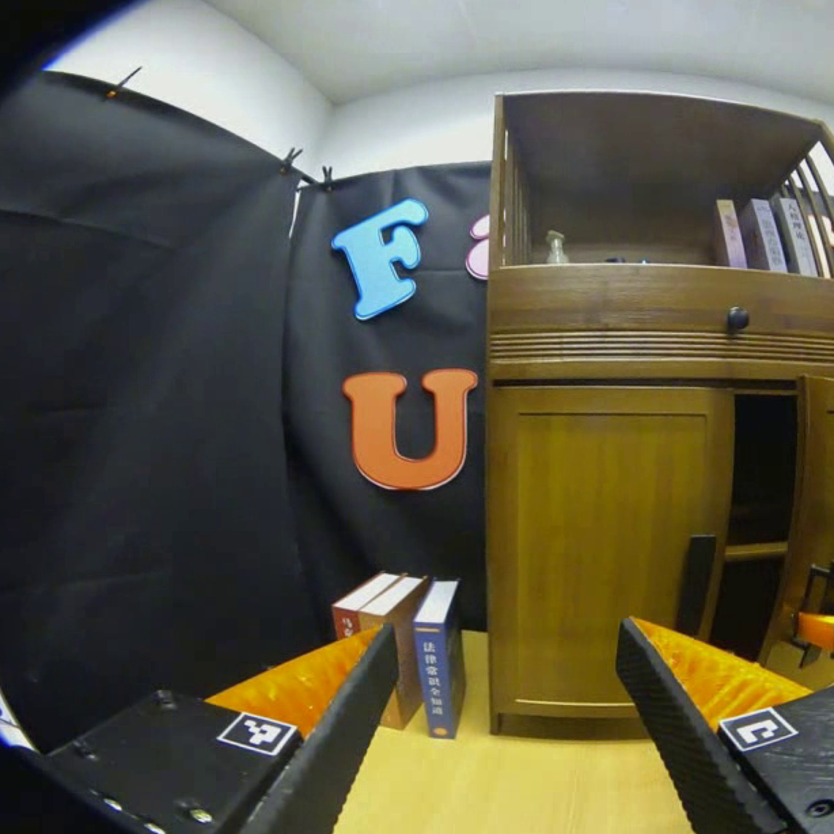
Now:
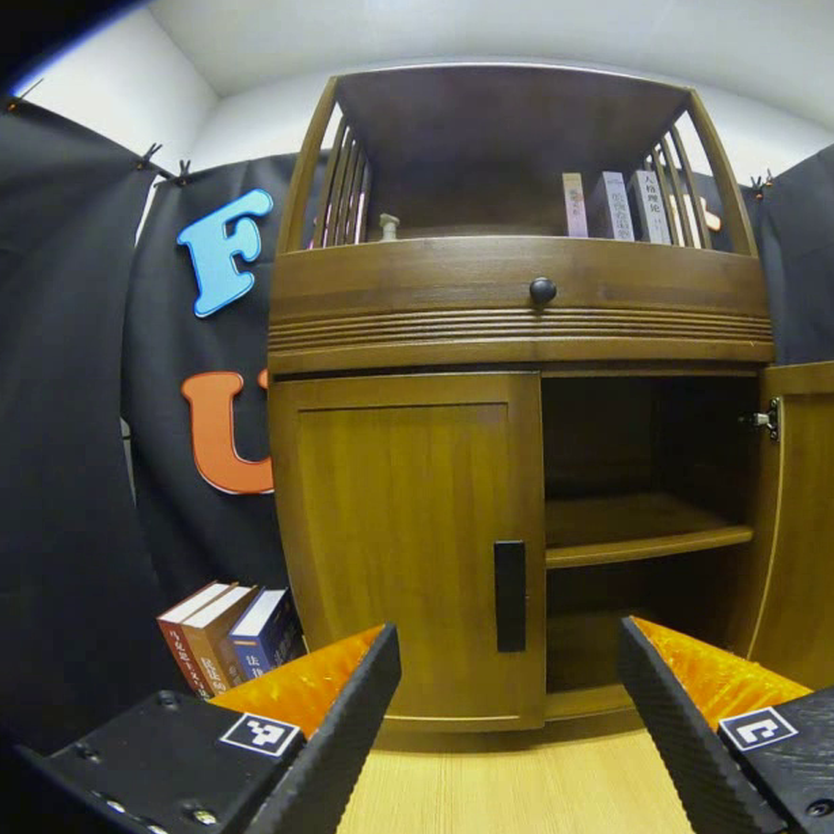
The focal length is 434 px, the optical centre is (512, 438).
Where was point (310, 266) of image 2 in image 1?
[527, 282]
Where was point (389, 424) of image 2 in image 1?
[604, 430]
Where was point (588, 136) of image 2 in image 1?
[732, 162]
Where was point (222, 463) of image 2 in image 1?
[381, 460]
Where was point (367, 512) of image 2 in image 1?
[576, 509]
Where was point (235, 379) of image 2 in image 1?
[399, 381]
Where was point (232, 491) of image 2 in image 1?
[390, 486]
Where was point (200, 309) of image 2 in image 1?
[360, 311]
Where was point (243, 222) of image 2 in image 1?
[400, 230]
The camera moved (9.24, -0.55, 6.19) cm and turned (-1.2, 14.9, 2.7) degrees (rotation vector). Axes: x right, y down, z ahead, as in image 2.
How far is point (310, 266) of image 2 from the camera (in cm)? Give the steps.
Match in image 1: (527, 282)
Lens distortion: too large to triangulate
Estimated depth ≈ 37.6 cm
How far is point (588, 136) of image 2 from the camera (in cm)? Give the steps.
Match in image 1: (732, 162)
Lens distortion: too large to triangulate
Estimated depth ≈ 58.3 cm
